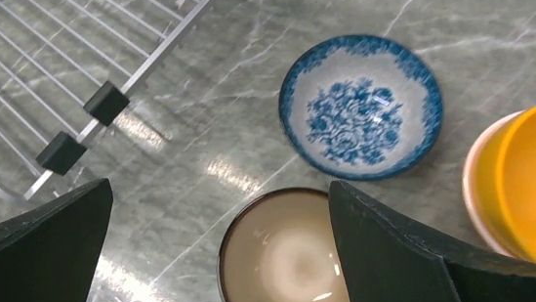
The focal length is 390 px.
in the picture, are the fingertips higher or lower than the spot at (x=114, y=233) higher
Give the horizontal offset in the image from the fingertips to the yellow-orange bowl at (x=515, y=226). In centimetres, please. 17.1 centimetres right
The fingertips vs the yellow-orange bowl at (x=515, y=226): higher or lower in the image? higher
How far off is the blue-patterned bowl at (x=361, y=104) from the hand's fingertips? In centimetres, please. 22.4 centimetres
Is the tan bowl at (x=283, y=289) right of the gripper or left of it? right
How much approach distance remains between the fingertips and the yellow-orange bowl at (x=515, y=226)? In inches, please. 0.9 inches
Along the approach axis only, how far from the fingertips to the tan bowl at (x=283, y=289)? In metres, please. 0.025 metres
